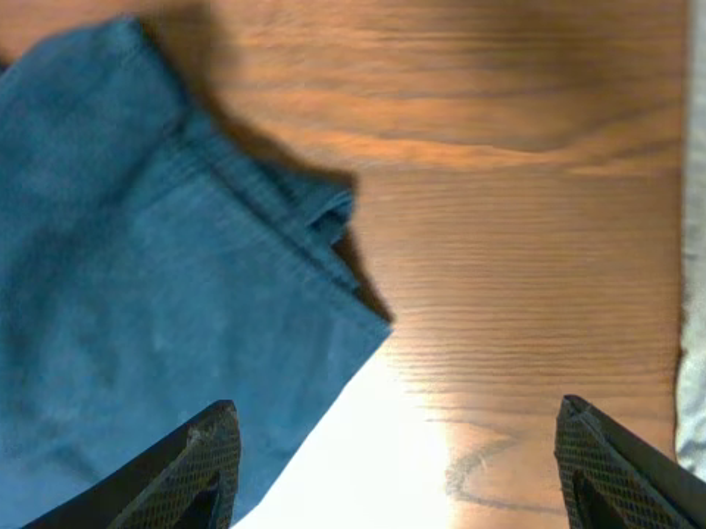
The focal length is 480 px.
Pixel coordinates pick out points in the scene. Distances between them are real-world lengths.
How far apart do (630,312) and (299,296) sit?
22.0cm

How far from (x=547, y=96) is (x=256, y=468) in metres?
0.310

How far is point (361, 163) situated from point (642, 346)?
8.83 inches

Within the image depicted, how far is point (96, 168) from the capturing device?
0.294m

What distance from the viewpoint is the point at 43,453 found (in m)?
0.311

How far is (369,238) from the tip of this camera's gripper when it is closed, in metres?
0.224

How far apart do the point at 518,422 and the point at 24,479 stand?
317 mm

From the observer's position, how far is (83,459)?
0.315 m

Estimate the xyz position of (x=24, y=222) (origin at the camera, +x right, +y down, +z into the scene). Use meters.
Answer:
(-0.190, -0.024, 0.293)

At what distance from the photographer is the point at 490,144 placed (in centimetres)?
30.2

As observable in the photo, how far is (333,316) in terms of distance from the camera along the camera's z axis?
1.033 ft

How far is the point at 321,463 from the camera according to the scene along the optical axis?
1.079 ft

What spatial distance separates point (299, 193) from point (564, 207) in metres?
0.172

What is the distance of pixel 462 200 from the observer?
1.005ft

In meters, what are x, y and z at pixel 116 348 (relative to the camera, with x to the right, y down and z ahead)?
(-0.146, 0.053, 0.310)

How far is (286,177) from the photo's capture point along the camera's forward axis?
1.021 feet

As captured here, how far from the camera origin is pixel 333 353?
1.041 ft

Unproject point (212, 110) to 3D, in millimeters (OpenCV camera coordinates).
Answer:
(-89, -98, 313)

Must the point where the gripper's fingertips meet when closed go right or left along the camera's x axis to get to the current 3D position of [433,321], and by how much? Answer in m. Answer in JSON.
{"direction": "right", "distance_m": 0.046}

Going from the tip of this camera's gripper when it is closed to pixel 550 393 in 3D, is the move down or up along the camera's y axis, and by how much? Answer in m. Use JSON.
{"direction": "down", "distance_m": 0.053}

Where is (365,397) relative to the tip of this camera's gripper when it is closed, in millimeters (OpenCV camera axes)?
(1, 55, 228)

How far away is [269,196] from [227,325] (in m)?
0.088
